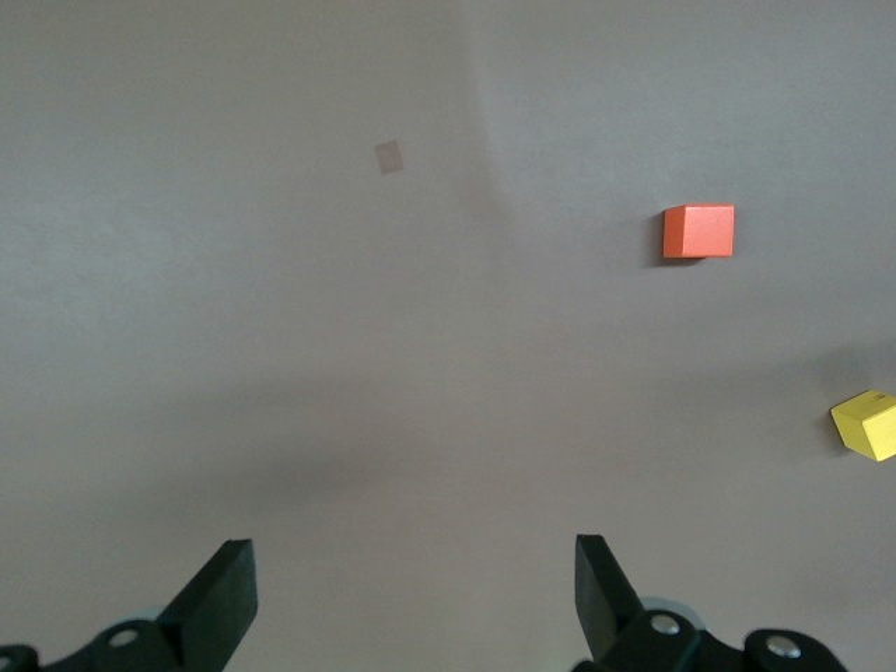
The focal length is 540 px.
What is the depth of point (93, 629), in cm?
61.3
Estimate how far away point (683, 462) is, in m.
0.60
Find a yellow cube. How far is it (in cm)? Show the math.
Position in the image: (868, 424)
Edge pixels: (863, 392), (863, 455)
Size in the image = 455 - 392 = 63 px
True size: about 6.7 cm
Depth = focal length * true size / size in the image = 540 * 6.7 / 63 = 57.4 cm
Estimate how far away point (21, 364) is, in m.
0.56
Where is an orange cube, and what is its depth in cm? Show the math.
Position in the image: (700, 233)
Edge pixels: (697, 205), (699, 258)
Size in the image = sqrt((699 - 697)^2 + (258 - 205)^2) = 53 px
True size: about 5.0 cm
Depth = focal length * true size / size in the image = 540 * 5.0 / 53 = 50.9 cm
